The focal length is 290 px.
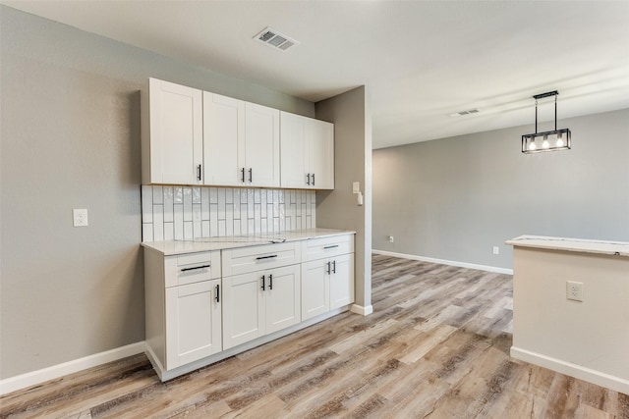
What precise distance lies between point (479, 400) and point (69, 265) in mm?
2981

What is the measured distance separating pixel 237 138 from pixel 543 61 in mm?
2855

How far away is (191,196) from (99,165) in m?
0.72

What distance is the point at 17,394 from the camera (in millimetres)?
1883

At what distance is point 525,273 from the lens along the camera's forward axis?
2.30 m

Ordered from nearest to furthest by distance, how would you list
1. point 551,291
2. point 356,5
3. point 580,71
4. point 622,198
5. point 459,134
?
point 356,5 < point 551,291 < point 580,71 < point 622,198 < point 459,134

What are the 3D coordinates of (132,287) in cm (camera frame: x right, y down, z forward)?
(-150, 64, 236)

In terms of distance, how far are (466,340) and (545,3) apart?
2662mm

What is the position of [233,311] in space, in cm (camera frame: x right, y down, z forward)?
(-65, 83, 232)

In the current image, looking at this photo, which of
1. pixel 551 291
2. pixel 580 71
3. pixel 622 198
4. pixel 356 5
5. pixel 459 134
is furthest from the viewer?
pixel 459 134

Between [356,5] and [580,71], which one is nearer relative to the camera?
[356,5]

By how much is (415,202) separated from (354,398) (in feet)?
15.8

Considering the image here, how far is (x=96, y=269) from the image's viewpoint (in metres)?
2.22

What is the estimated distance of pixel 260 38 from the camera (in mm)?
2227

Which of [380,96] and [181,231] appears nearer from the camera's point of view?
[181,231]

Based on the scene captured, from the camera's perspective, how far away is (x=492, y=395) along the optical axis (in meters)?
1.88

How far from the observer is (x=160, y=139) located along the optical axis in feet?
7.32

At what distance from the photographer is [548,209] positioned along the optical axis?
14.8 feet

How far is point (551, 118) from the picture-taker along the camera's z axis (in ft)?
14.4

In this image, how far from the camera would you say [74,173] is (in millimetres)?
2133

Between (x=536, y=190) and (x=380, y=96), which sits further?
(x=536, y=190)

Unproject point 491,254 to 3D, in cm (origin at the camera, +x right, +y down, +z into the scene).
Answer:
(315, 80, 510)

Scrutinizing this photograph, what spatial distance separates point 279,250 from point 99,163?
159 centimetres
